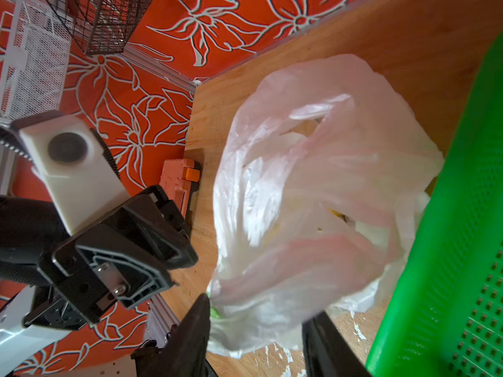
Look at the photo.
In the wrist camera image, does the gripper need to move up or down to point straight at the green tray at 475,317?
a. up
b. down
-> b
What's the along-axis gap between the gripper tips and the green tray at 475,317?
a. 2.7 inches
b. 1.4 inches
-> a
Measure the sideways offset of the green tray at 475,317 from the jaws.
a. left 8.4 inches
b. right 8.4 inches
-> b
